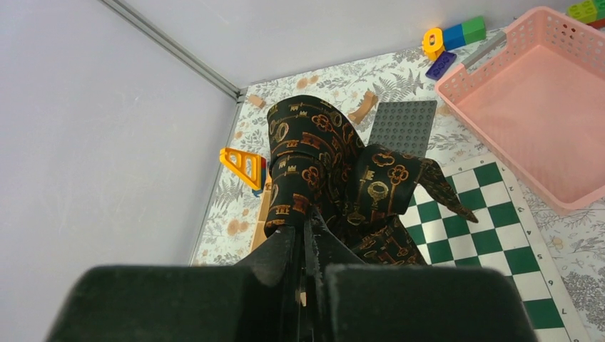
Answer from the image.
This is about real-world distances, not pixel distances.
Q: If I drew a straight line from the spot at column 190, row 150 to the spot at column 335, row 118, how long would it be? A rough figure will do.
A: About 905 mm.
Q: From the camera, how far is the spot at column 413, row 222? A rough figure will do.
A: About 575 mm.
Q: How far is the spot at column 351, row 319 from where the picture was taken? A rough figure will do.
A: About 31 mm.
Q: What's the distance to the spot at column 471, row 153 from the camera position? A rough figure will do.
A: About 562 mm.
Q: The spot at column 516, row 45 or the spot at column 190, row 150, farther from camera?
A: The spot at column 190, row 150.
